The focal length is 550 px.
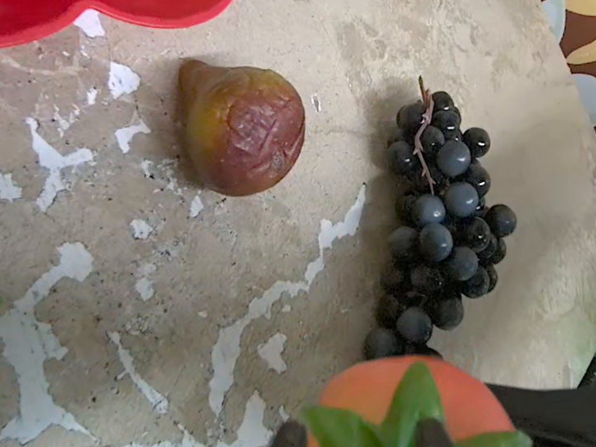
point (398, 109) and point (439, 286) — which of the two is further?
point (398, 109)

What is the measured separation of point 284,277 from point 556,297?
278 mm

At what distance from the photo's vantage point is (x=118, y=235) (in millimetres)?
224

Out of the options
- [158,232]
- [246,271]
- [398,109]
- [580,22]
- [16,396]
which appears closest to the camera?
[16,396]

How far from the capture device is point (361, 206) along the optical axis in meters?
0.315

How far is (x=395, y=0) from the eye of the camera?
39.1cm

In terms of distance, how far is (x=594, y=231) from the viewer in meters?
0.523

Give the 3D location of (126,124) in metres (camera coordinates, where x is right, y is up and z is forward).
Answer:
(-0.070, 0.040, 0.235)

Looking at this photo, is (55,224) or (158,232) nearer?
(55,224)

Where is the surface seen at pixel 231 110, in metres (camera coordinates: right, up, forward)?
(-0.025, 0.042, 0.217)

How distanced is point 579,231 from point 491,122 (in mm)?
150

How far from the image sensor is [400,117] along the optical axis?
32.5 cm

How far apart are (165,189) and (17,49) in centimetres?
7.3

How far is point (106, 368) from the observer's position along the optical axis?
8.36 inches

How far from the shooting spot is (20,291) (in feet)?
0.656

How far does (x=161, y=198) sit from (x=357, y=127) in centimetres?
13.7

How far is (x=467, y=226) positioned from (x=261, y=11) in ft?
0.520

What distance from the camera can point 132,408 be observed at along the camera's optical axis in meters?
0.215

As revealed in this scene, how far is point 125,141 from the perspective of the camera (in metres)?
0.234

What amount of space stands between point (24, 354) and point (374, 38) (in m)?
0.267

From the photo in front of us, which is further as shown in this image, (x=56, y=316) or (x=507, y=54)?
(x=507, y=54)

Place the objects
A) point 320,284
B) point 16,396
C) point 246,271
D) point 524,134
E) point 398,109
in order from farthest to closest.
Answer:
point 524,134 → point 398,109 → point 320,284 → point 246,271 → point 16,396

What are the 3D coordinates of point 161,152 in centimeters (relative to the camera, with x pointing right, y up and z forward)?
(-5.7, 3.0, 24.3)
